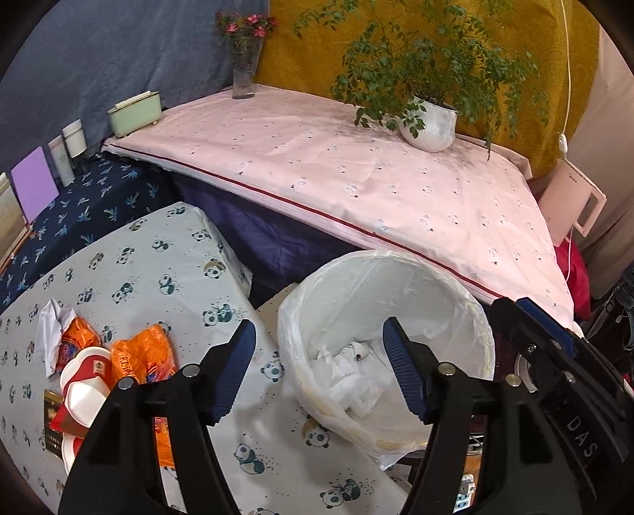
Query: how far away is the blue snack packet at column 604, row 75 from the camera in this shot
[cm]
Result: Not in this picture.
Query: Find the panda-print desk. Give the pixel, then the depth in cm.
Result: column 131, row 273, 27.5 cm
Query: Can the camera see the bin right now?
Result: Yes.
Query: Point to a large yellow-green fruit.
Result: Not in this picture.
